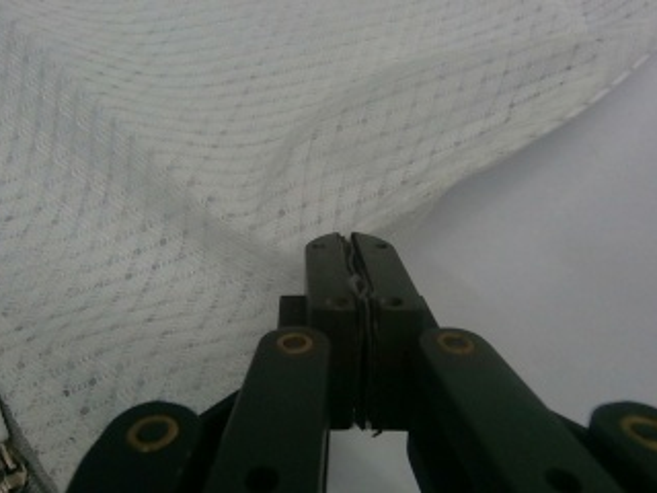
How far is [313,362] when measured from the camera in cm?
6.7

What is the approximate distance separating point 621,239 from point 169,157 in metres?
0.159

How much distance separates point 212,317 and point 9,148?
10.2 cm

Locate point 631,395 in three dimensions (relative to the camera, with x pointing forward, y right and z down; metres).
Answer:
(0.148, 0.098, 0.048)

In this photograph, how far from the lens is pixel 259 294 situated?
0.121m

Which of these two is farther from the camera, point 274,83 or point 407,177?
point 274,83

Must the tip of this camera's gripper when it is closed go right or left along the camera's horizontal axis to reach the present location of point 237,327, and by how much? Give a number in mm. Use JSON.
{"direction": "left", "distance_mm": 28}

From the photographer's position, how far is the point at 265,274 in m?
0.123

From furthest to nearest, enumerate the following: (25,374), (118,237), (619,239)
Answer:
1. (619,239)
2. (118,237)
3. (25,374)

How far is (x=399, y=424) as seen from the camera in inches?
3.10

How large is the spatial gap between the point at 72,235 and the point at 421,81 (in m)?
0.122

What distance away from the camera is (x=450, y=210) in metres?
0.150

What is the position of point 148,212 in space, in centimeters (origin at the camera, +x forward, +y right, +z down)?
(13.7, -5.6, -1.1)

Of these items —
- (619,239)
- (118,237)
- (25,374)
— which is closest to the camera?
(25,374)

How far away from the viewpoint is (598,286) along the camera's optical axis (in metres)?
0.156

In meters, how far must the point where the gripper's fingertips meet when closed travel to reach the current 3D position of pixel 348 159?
0.040

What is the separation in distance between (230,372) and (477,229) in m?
0.093

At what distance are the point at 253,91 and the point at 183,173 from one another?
4.8 centimetres

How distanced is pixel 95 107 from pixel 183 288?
0.079 m

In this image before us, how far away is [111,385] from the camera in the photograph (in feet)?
0.342

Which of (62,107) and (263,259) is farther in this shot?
(62,107)

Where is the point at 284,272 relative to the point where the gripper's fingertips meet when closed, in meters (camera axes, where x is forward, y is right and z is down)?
(0.009, -0.016, 0.001)

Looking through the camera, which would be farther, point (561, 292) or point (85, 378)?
point (561, 292)

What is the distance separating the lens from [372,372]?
0.257ft

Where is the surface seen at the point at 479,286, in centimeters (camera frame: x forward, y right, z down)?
(14.7, 4.9, 1.3)

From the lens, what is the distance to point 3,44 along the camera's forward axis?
0.158m

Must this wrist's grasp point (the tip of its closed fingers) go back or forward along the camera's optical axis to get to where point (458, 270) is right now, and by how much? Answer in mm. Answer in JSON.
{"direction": "forward", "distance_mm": 35}
